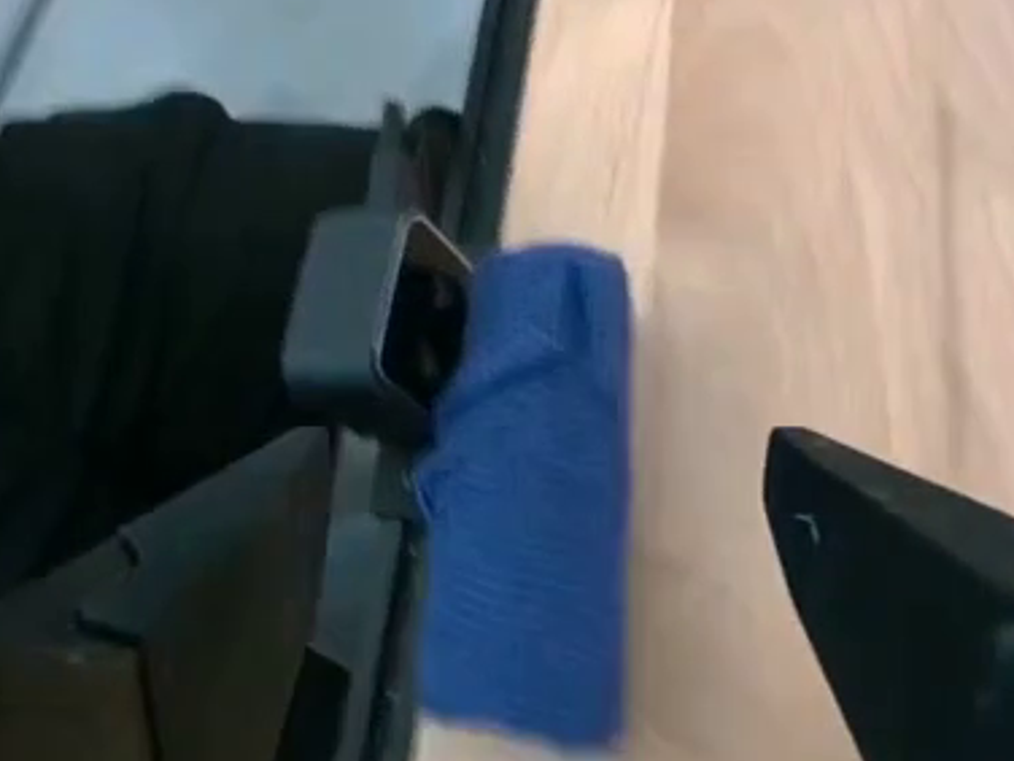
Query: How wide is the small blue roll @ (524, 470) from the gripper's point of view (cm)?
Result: 4.3
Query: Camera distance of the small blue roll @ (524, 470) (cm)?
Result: 17.7
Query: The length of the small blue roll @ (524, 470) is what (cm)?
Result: 9.7
